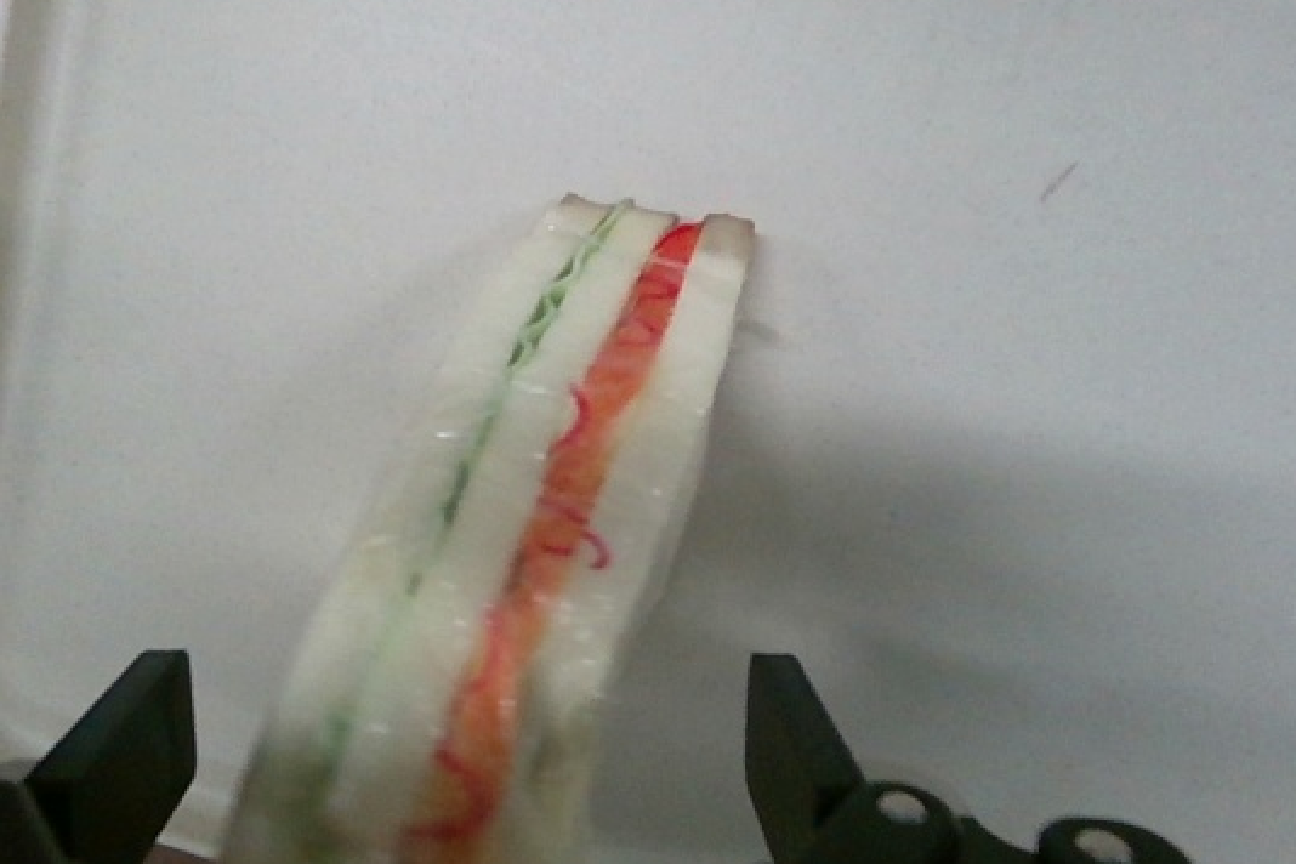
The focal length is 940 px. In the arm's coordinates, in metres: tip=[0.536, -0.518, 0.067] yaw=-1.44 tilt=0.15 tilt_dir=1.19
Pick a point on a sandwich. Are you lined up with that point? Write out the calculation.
Sandwich: pixel (520, 573)
Spot straight below the gripper: (477, 666)
Offset right in the image ≈ 0.011 m
Offset up in the image ≈ 0.025 m
Image right, in the arm's axes = (cos(yaw), sin(yaw)) = (cos(-1.44), sin(-1.44)) = (0.130, -0.991)
Image up, in the arm's axes = (-sin(yaw), cos(yaw)) = (0.991, 0.130)
Move = offset right × image right + offset up × image up = 0.011 × (0.130, -0.991) + 0.025 × (0.991, 0.130) = (0.026, -0.008) m
New position = tip + move = (0.536, -0.518) + (0.026, -0.008) = (0.562, -0.526) m
Distance to move = √(0.026² + (-0.008)²) = 0.027 m
Lined up (within 0.02 m)? 0.027 ≥ 0.02, so no
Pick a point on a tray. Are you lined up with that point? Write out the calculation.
Tray: pixel (979, 134)
Spot straight below the gripper: (477, 666)
Offset right in the image ≈ 0.101 m
Offset up in the image ≈ 0.098 m
Image right, in the arm's axes = (cos(yaw), sin(yaw)) = (cos(-1.44), sin(-1.44)) = (0.130, -0.991)
Image up, in the arm's axes = (-sin(yaw), cos(yaw)) = (0.991, 0.130)
Move = offset right × image right + offset up × image up = 0.101 × (0.130, -0.991) + 0.098 × (0.991, 0.130) = (0.110, -0.087) m
New position = tip + move = (0.536, -0.518) + (0.110, -0.087) = (0.646, -0.605) m
Distance to move = √(0.110² + (-0.087)²) = 0.140 m
Lined up (within 0.02 m)? 0.140 ≥ 0.02, so no
